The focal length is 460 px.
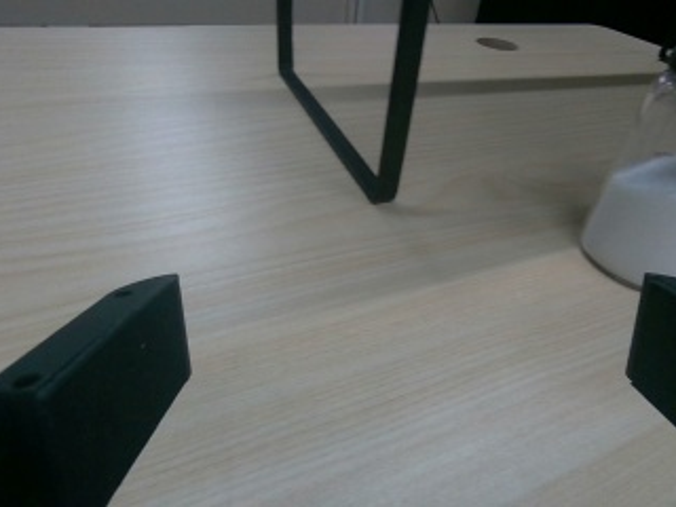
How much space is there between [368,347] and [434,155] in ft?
0.62

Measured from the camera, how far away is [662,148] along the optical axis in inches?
8.59

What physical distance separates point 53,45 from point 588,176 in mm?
500

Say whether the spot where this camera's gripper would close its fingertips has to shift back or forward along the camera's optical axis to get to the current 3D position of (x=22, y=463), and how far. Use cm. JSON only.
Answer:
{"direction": "back", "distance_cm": 5.4}

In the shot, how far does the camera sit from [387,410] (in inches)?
6.85

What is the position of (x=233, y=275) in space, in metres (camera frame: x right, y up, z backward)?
(-0.050, -0.011, -0.224)

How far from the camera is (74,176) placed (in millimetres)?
277

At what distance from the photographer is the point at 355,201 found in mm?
280

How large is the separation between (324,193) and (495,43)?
466 mm

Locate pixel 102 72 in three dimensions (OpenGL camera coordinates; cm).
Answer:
(-20.1, 15.5, -40.5)

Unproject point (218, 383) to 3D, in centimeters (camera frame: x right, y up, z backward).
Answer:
(-4.6, -5.0, -18.0)

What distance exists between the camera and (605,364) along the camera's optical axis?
0.642 ft

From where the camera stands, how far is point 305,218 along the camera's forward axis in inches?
10.37

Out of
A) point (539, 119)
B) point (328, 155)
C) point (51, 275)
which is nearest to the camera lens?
point (51, 275)

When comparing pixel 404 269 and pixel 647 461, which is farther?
pixel 404 269

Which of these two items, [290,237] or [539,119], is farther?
[539,119]

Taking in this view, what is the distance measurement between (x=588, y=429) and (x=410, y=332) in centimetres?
7.9

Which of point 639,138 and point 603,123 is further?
point 603,123

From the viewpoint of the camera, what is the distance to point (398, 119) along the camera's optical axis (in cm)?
25.4

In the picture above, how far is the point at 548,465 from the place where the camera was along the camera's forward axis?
6.27 inches

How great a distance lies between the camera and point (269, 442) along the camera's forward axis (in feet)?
0.53

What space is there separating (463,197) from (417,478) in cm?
18.7

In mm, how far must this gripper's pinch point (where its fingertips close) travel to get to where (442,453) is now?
83

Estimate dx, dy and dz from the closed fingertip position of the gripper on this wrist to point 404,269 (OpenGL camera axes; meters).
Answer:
(0.018, -0.001, -0.123)

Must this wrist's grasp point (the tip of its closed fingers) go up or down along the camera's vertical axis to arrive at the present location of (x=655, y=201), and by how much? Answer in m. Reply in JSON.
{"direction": "up", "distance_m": 0.034}

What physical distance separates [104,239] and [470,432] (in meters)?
0.19

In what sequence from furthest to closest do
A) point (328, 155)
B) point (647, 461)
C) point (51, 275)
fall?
point (328, 155)
point (51, 275)
point (647, 461)
